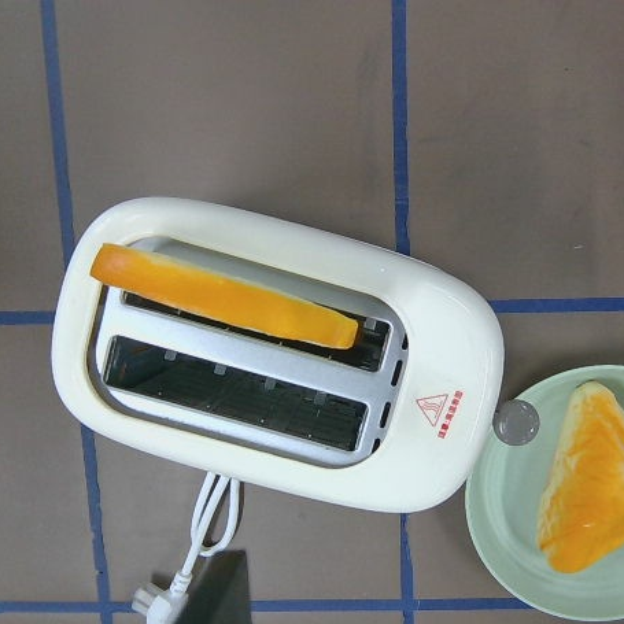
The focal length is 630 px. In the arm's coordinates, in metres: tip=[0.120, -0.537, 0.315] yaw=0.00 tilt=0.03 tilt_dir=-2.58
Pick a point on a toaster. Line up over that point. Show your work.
Toaster: at (377, 424)
Where the gripper would land: (424, 414)
Gap right in the image ≈ -0.024 m
Gap up in the image ≈ -0.006 m
Image right, in the arm's axes = (cos(yaw), sin(yaw)) = (cos(0.00), sin(0.00)) = (1.000, 0.000)
Image up, in the arm's axes = (-sin(yaw), cos(yaw)) = (0.000, 1.000)
Move = gap right * image right + gap up * image up = -0.024 * (1.000, 0.000) + (-0.006) * (0.000, 1.000) = (-0.024, -0.006) m
New position = tip + move = (0.120, -0.537) + (-0.024, -0.006) = (0.096, -0.543) m
Distance to move = sqrt((-0.024)^2 + (-0.006)^2) = 0.025 m
Already lined up (within 0.02 m)? 0.025 >= 0.02, so no
